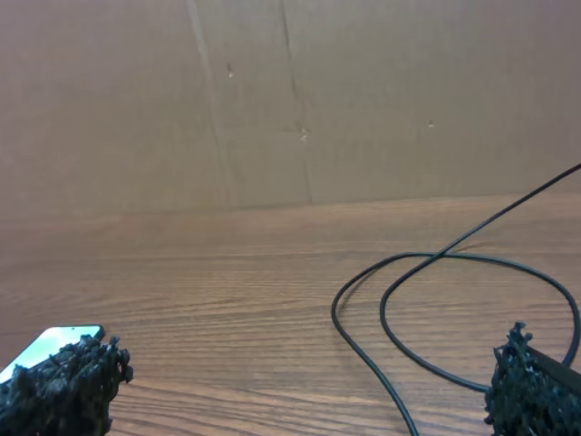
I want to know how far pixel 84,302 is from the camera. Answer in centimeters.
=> Estimated at 50.8 centimeters.
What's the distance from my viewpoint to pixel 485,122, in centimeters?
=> Close to 53.7 centimeters.
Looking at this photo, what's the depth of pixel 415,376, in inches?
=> It's about 12.2 inches away.
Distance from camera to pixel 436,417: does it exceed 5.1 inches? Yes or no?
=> Yes.
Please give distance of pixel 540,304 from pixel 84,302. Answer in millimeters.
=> I'd say 517 millimeters.
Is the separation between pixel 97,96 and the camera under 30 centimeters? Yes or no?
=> No.
